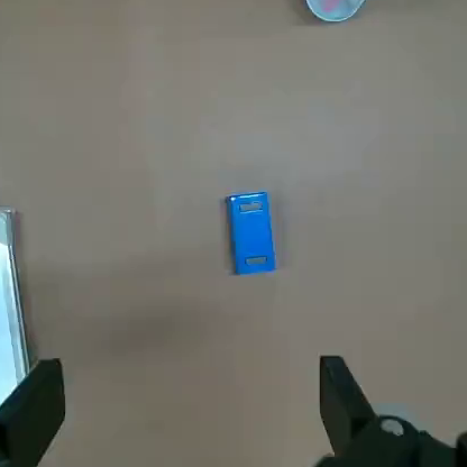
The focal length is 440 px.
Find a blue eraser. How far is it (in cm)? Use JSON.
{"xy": [248, 210], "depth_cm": 58.7}
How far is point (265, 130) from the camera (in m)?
0.618
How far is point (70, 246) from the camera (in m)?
0.616
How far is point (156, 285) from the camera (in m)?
0.619
